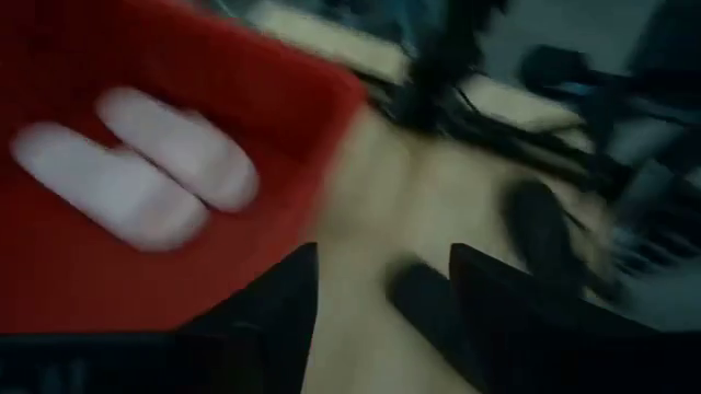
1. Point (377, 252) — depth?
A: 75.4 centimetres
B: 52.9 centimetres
B
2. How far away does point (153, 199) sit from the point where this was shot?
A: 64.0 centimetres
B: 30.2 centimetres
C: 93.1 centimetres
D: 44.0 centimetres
D
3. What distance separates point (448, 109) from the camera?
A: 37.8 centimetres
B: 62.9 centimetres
B
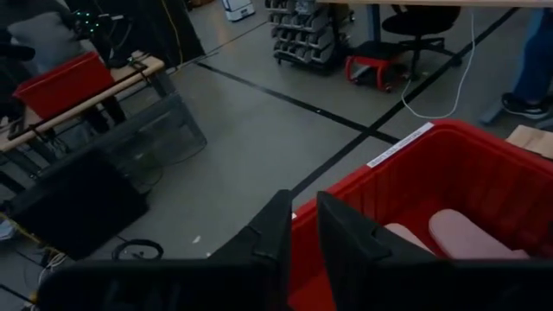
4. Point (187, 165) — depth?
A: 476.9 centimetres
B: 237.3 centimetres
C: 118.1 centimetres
B
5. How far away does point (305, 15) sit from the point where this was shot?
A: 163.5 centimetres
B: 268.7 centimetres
B
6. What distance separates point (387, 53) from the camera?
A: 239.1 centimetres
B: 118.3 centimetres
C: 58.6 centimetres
A
